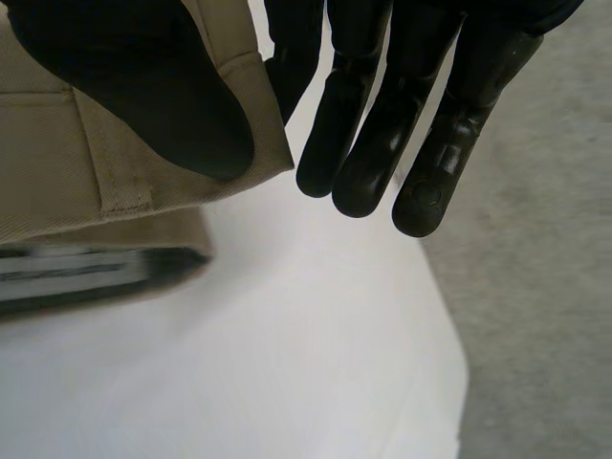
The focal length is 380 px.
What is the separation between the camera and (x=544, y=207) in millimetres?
528

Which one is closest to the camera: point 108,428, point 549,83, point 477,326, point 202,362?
point 108,428

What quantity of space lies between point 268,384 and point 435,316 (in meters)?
0.395

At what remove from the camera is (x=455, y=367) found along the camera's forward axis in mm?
590

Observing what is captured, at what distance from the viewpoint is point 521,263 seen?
560mm

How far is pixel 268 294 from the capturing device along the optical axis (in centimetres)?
28.0

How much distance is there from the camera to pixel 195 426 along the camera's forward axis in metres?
0.203

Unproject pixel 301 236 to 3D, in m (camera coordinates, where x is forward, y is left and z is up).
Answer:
(0.340, 0.001, -0.009)

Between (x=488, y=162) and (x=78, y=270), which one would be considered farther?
(x=488, y=162)

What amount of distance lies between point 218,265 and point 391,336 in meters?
0.267

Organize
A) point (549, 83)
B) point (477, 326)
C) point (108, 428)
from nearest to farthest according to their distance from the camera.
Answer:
point (108, 428) < point (549, 83) < point (477, 326)

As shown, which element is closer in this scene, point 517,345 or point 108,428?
point 108,428

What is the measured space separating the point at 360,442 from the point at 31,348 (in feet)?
0.936

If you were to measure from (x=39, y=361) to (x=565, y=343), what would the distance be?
0.652 metres

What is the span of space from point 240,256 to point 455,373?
473 mm

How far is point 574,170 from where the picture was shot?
0.500 m

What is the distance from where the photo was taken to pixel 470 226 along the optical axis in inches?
22.91

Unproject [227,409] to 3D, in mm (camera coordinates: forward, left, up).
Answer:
(222, 45, -109)

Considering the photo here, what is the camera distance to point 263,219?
0.983 ft

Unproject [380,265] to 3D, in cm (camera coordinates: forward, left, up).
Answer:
(46.8, -9.6, -4.8)

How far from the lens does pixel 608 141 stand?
0.476 m

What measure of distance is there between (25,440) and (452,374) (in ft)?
1.845
